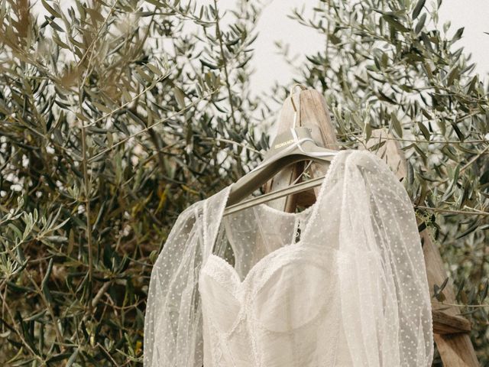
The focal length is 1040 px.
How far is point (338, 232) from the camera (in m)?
1.411
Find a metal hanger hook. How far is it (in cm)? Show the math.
Location: (294, 104)
Edges: (293, 128), (297, 82)
Size in the image = √((297 − 293)² + (128 − 82)²) = 46 px
Physical size ≈ 6.9 cm
Distance = focal length × physical size / size in the image = 1040 × 6.9 / 46 = 156.0 cm
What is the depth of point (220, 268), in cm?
146.9
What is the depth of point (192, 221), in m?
1.595
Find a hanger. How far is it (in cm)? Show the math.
Location: (276, 163)
Edges: (224, 215), (311, 137)
Size in the image = √((311 − 224)² + (215 − 137)²) = 117 px
Physical size ≈ 17.2 cm
Distance = focal length × physical size / size in the image = 1040 × 17.2 / 117 = 152.9 cm
